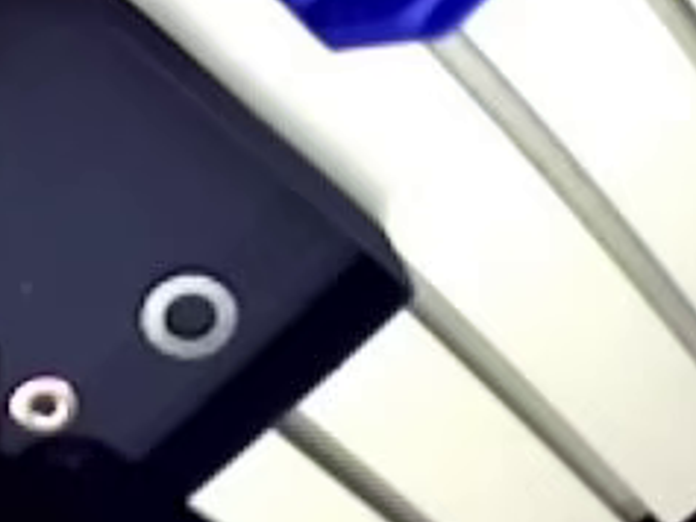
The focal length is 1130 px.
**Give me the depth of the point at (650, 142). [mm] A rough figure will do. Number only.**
289

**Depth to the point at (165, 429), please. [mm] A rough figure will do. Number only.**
293

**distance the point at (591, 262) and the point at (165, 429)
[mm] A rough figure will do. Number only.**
123

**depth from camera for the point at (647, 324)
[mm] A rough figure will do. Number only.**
315

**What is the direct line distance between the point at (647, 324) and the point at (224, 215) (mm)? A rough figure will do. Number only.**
128

